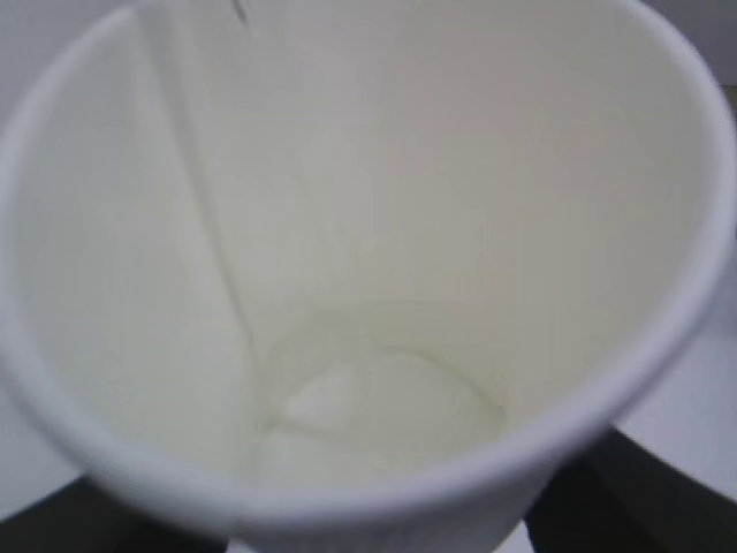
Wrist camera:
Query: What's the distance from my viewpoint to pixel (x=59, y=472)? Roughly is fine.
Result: 30 cm
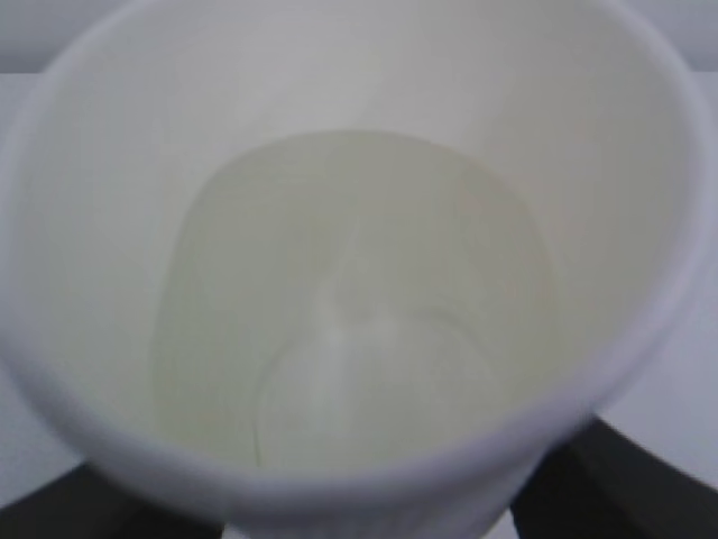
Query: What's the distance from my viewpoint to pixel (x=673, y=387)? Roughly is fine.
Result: 20 cm
